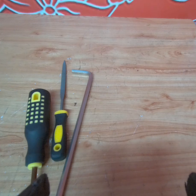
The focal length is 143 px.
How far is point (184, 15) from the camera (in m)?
0.420
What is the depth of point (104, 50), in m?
0.300
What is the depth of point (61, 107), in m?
0.205
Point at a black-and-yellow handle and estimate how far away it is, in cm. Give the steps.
Position in the image: (60, 134)
Opposite edges: (58, 161), (60, 110)
Apparent size = √((60 - 58)² + (161 - 110)²) = 51 px
True size ≈ 6.1 cm
Depth = focal length × true size / apparent size = 143 × 6.1 / 51 = 17.1 cm
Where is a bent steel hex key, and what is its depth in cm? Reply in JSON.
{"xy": [79, 120], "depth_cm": 19.4}
